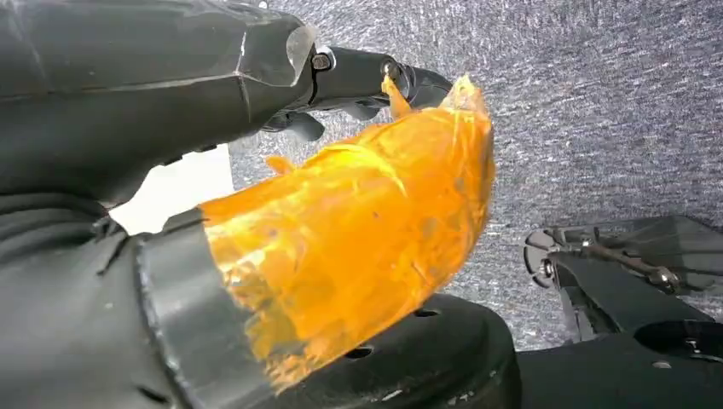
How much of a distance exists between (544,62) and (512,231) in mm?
239

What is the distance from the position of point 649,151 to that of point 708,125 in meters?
0.054

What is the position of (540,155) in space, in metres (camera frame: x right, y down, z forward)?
(0.250, -0.072, 0.514)

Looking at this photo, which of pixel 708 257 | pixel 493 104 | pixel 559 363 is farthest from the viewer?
pixel 493 104

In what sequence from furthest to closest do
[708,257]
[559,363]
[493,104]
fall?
[493,104]
[708,257]
[559,363]

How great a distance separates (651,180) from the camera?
0.430 meters

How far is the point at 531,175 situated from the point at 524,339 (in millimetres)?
250

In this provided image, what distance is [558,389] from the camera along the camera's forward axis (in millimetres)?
129

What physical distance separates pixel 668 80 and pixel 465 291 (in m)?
0.393

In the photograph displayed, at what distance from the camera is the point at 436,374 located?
0.265 feet

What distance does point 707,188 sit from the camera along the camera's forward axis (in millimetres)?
398

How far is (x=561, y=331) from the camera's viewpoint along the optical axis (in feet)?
1.715

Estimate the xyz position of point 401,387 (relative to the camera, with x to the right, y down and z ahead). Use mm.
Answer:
(9, 38, 77)

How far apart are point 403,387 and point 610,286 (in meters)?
0.243

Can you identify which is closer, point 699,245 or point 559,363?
point 559,363

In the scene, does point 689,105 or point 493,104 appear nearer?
point 689,105

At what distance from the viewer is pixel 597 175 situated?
46.8 centimetres

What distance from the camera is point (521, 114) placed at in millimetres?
526

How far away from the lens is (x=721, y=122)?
0.387 metres

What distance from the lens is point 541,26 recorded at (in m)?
0.496

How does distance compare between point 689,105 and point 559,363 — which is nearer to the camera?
point 559,363

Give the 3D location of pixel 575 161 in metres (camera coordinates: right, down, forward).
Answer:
(0.282, -0.060, 0.484)

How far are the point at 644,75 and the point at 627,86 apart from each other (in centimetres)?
1.9
